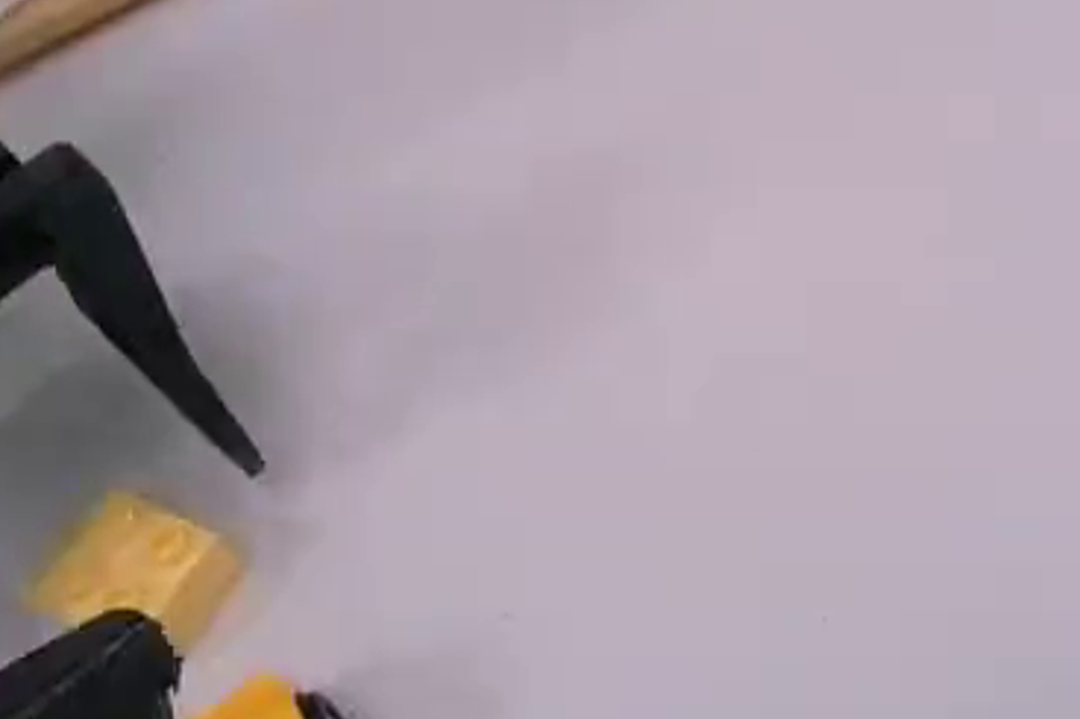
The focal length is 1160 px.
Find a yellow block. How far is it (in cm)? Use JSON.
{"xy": [136, 556], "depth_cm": 27.2}
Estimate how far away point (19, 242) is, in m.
0.262
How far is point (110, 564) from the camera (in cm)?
27.2
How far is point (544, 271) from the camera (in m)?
0.339
